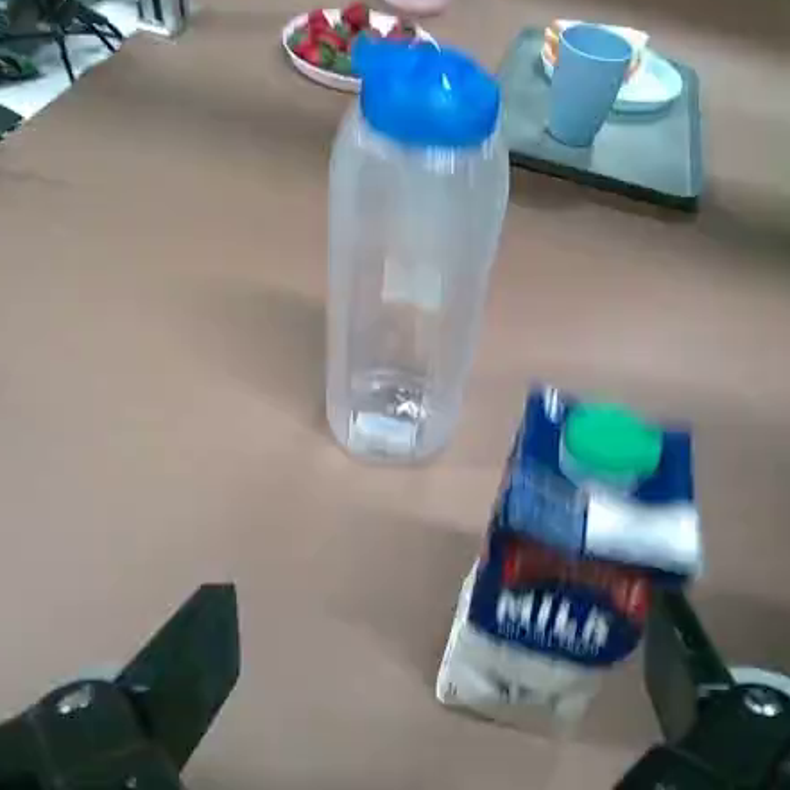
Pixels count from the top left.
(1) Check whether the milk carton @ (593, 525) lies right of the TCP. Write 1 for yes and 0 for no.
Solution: 1
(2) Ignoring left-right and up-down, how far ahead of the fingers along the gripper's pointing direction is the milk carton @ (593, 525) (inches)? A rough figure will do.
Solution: 3
